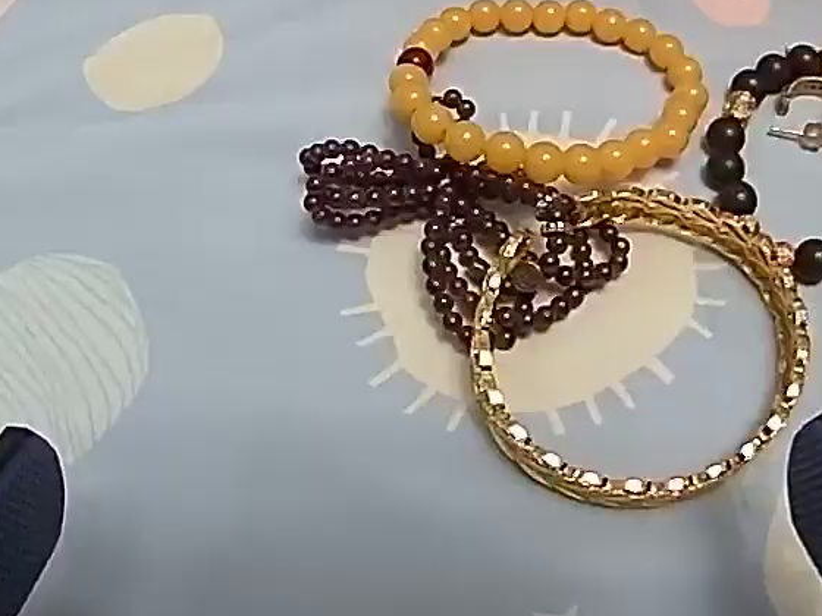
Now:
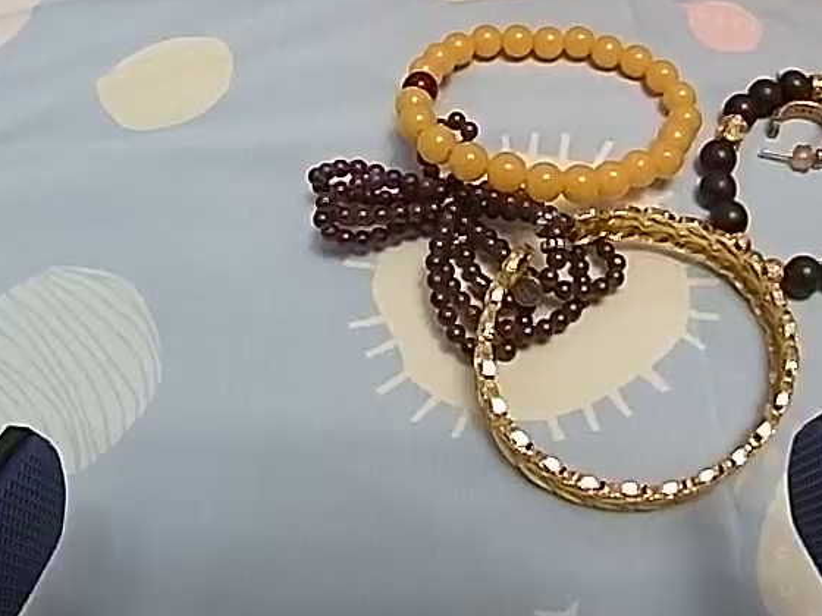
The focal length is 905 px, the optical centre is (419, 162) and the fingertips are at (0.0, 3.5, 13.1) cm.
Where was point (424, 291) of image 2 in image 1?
[420, 277]
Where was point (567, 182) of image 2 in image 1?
[568, 162]
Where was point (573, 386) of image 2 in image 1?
[575, 376]
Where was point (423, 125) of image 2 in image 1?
[418, 103]
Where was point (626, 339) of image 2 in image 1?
[629, 327]
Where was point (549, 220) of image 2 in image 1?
[549, 202]
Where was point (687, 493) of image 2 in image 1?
[694, 489]
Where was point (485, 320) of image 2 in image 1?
[482, 307]
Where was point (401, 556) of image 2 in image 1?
[398, 555]
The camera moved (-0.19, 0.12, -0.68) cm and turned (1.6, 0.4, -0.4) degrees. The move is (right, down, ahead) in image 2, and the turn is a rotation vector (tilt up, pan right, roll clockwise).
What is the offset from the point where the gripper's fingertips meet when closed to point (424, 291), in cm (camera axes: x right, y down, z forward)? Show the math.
Same point in image 1: (420, 277)
Lens distortion: small
Without the rotation = (420, 277) rotated by (-1.6, -0.4, 0.4) degrees = (413, 303)
Parallax in y = 303 - 291 = 12 px
Pixels from centre = 303 - 162 = 141 px
Depth = (focal length · move down - pixels from centre · move ahead) / parallax = (905 · 0.12 - 141 · (-0.68)) / 12 = (108.6 - (-95.88)) / 12 = 204.48 / 12 = 17.0 cm
Right of the camera = (x - centre x) · depth / focal length = (424 - 419) · 17.0 / 905 = 0.1 cm
Down from the camera = (y - centre y) · depth / focal length = (291 - 162) · 17.0 / 905 = 2.4 cm
From the fingertips = (right, down, depth) - fingertips = (0.1, 2.4, 17.0) - (0.0, 3.5, 13.1) = (0.1, -1.1, 3.9) cm
Would closing now pinch that exact spot? no
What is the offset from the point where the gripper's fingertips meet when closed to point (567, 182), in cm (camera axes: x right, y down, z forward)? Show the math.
Same point in image 1: (568, 162)
Lens distortion: small
Without the rotation = (568, 162) rotated by (-1.6, -0.4, 0.4) degrees = (561, 188)
Parallax in x = 561 - 567 = -6 px, too small to triangulate
Estimated depth ≈ 17.0 cm
Right of the camera = (x - centre x) · depth / focal length = (567 - 419) · 17.0 / 905 = 2.8 cm
Down from the camera = (y - centre y) · depth / focal length = (182 - 162) · 17.0 / 905 = 0.4 cm
From the fingertips = (right, down, depth) - fingertips = (2.8, 0.4, 17.0) - (0.0, 3.5, 13.1) = (2.8, -3.1, 3.9) cm
Would closing now pinch that exact spot? no
